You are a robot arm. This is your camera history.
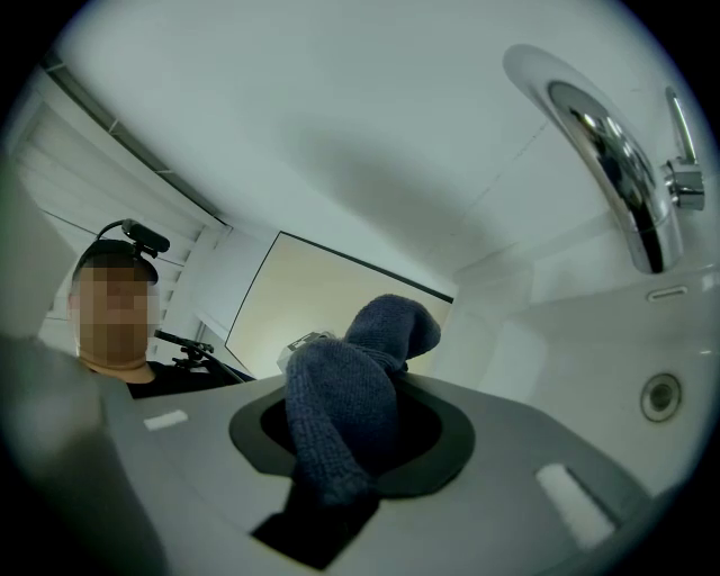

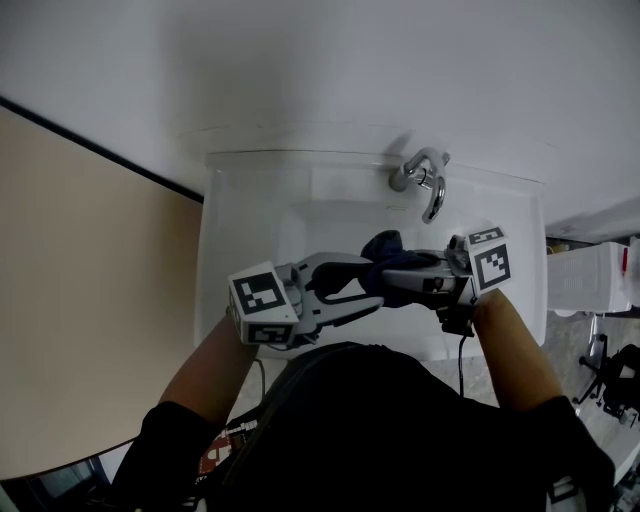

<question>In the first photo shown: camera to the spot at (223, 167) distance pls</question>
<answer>About 51.5 cm.</answer>
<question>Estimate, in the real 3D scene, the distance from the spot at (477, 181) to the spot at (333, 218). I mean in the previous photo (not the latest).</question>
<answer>Around 48.6 cm, point to point.</answer>
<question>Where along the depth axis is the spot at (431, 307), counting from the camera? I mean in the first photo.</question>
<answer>The depth is 76.9 cm.</answer>
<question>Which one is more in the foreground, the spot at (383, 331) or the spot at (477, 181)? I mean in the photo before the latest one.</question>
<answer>The spot at (383, 331) is nearer.</answer>
